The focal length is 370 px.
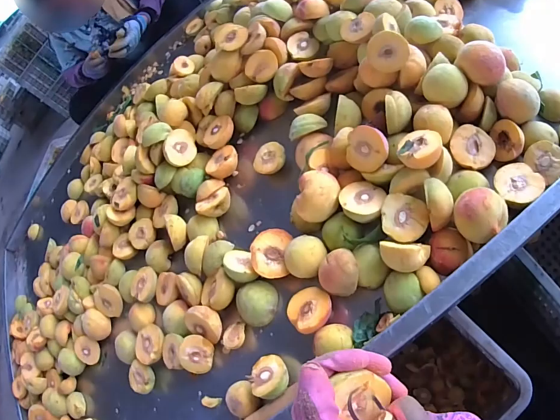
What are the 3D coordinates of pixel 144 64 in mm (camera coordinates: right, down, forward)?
(-435, -447, 1033)

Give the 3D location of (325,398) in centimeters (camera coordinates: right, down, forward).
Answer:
(3.0, 14.6, 26.1)

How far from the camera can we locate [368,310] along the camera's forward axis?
43.4cm

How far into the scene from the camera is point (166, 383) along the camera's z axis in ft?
1.86

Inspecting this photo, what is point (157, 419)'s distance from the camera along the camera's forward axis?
540 millimetres

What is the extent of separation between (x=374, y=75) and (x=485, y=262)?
1.006 feet

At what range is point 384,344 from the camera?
0.36 metres

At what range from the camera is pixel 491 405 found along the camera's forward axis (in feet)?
1.71

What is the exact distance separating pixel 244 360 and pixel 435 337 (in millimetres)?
391

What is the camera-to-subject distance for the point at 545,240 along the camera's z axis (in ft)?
2.19

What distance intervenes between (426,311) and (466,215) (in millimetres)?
115

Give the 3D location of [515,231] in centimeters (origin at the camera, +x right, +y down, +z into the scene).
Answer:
(24.6, 1.8, 33.5)

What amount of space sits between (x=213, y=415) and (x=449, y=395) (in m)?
0.42

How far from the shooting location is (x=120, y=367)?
62.6cm

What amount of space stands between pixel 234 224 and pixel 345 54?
1.110 ft

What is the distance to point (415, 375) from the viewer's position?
0.63m

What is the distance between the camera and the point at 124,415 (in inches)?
22.86
